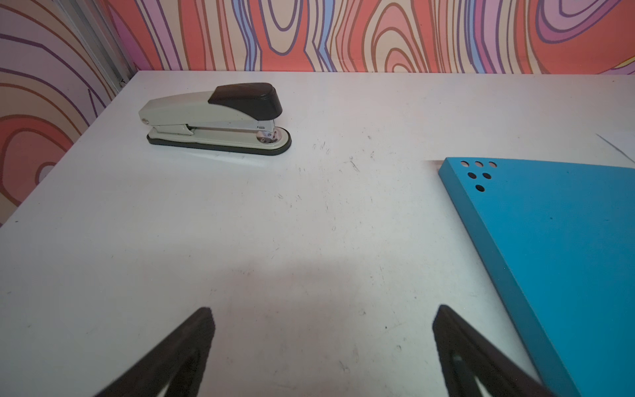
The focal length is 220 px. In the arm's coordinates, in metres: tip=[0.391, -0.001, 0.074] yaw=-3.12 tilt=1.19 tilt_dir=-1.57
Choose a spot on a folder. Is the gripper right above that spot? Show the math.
Folder: at (549, 240)
Going straight down, the gripper lands at: (312, 350)
Error right in the image ≈ 0.183 m
Error up in the image ≈ 0.062 m
Image right, in the arm's axes = (cos(yaw), sin(yaw)) = (cos(-3.12), sin(-3.12)) = (-1.000, -0.022)
Image up, in the arm's axes = (-sin(yaw), cos(yaw)) = (0.022, -1.000)
Move = error right * image right + error up * image up = 0.183 * (-1.000, -0.022) + 0.062 * (0.022, -1.000) = (-0.182, -0.066) m
New position = tip + move = (0.391, -0.001) + (-0.182, -0.066) = (0.209, -0.067) m
Length of the move = sqrt((-0.182)^2 + (-0.066)^2) = 0.194 m
Lined up (within 0.02 m)? 0.194 >= 0.02, so no
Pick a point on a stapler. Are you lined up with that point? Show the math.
Stapler: at (212, 116)
Going straight down, the gripper lands at: (312, 350)
Error right in the image ≈ -0.102 m
Error up in the image ≈ 0.179 m
Image right, in the arm's axes = (cos(yaw), sin(yaw)) = (cos(-3.12), sin(-3.12)) = (-1.000, -0.022)
Image up, in the arm's axes = (-sin(yaw), cos(yaw)) = (0.022, -1.000)
Move = error right * image right + error up * image up = -0.102 * (-1.000, -0.022) + 0.179 * (0.022, -1.000) = (0.106, -0.177) m
New position = tip + move = (0.391, -0.001) + (0.106, -0.177) = (0.497, -0.178) m
Length of the move = sqrt(0.106^2 + (-0.177)^2) = 0.206 m
Lined up (within 0.02 m)? 0.206 >= 0.02, so no
